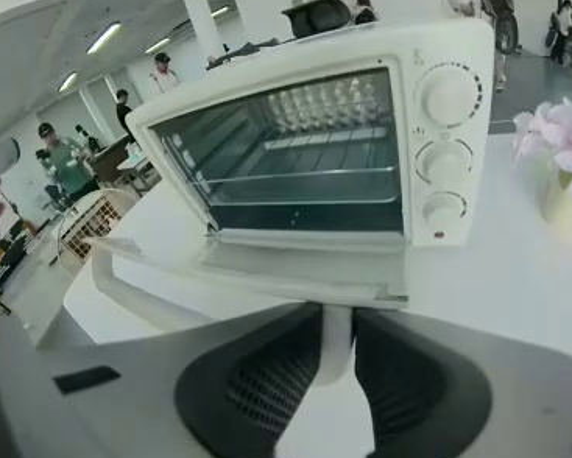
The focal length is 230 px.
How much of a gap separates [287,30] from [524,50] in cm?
619.8

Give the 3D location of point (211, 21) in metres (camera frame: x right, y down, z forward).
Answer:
(-1.317, -3.065, 2.738)

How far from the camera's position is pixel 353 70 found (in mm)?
156

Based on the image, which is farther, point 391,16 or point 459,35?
point 391,16

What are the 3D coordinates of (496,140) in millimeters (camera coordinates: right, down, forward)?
(473, -186, 371)

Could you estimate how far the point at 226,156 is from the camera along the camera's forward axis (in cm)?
44.5

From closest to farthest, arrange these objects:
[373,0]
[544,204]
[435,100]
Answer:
[435,100] < [544,204] < [373,0]

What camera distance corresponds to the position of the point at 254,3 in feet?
9.44

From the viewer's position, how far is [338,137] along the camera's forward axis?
439mm

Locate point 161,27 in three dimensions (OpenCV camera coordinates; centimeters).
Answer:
(-363.7, -506.7, 464.2)

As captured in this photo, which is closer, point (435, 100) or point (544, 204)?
point (435, 100)

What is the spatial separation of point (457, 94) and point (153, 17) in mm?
6572

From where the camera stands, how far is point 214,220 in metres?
0.44

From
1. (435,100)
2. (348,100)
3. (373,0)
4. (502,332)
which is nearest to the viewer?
(435,100)

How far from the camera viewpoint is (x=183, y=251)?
0.49 meters

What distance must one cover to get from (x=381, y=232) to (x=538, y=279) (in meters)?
0.22

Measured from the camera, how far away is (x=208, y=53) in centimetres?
302.2

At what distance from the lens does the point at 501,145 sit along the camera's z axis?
35.4cm

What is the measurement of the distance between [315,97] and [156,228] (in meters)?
0.51

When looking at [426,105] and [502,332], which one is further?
[502,332]

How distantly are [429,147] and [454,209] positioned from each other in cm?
8.4

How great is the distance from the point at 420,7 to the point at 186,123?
4.00 meters

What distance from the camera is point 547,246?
0.20 m
